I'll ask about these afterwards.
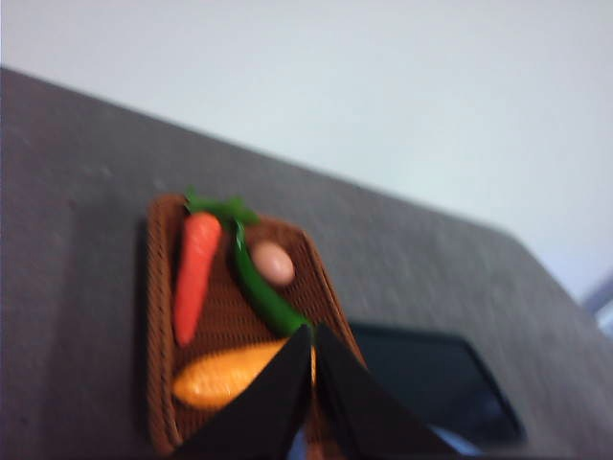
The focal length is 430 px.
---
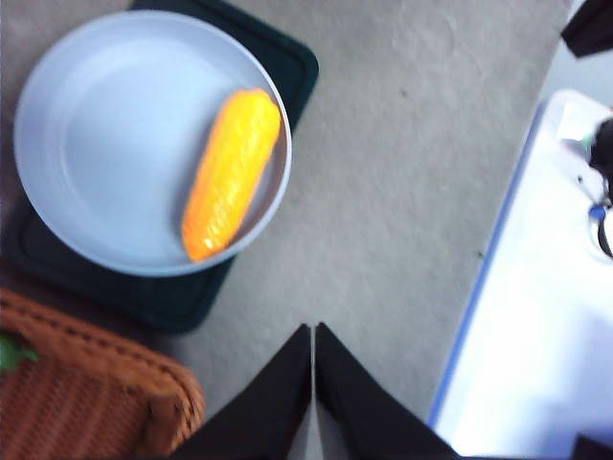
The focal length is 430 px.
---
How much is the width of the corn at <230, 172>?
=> Approx. 0.049 meters
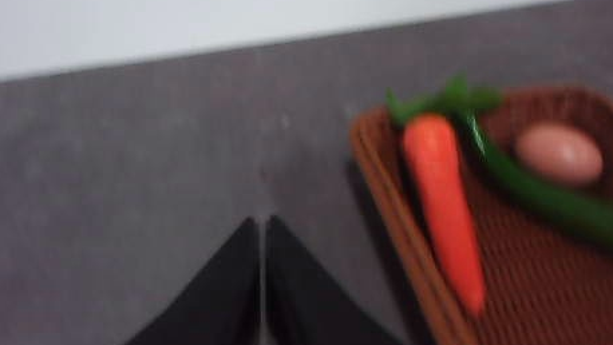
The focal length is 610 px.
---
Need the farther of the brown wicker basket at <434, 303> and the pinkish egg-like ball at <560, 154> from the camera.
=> The pinkish egg-like ball
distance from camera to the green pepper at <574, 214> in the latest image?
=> Approx. 0.389 meters
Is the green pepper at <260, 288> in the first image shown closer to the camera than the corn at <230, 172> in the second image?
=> No
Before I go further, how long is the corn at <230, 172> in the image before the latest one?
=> Approx. 0.146 meters
